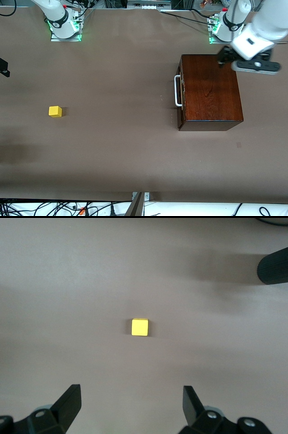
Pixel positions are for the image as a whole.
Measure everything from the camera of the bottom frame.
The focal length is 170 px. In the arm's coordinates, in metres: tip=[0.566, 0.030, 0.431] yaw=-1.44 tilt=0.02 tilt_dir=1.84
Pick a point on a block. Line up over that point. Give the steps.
Block: pixel (139, 327)
Going straight down, the gripper lands at: (143, 331)
Offset right in the picture ≈ -0.011 m
Offset up in the picture ≈ 0.011 m
Picture right, in the arm's axes = (cos(yaw), sin(yaw)) = (cos(-1.44), sin(-1.44)) = (0.130, -0.991)
Picture up, in the arm's axes = (-sin(yaw), cos(yaw)) = (0.991, 0.130)
Move = offset right × picture right + offset up × picture up = -0.011 × (0.130, -0.991) + 0.011 × (0.991, 0.130) = (0.009, 0.012) m
New position = tip + move = (0.566, 0.030) + (0.009, 0.012) = (0.575, 0.042) m
Distance to move = √(0.009² + 0.012²) = 0.015 m
Lined up to begin with (within 0.02 m)? 0.015 < 0.02, so yes
